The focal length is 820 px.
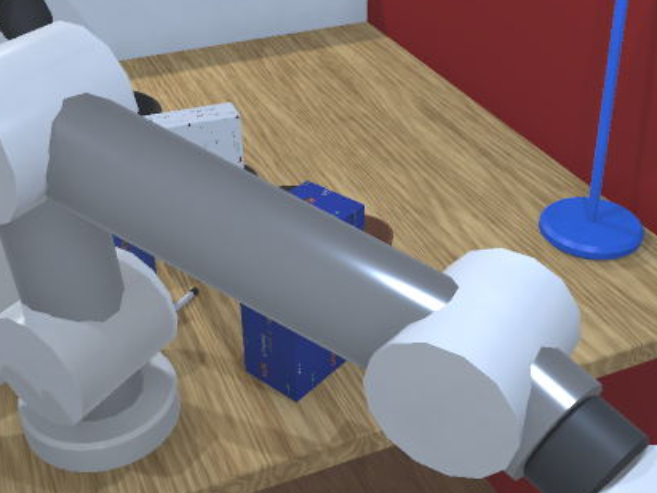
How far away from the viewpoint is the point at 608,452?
1.511ft

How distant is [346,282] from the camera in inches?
19.94

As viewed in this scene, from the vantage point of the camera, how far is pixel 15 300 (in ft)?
2.403

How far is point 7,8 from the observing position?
1.173 m

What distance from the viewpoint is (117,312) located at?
64.1 centimetres

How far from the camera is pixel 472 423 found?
1.591 feet

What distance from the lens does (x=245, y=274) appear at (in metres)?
0.517

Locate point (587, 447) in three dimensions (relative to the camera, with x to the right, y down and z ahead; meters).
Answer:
(0.148, 0.115, 0.464)

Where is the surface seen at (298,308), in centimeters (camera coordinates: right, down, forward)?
(-1.9, 3.9, 51.5)

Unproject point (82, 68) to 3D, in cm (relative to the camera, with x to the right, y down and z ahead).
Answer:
(-16.5, -11.9, 55.3)

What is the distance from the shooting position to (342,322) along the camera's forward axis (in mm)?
509

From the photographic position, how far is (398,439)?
528 millimetres
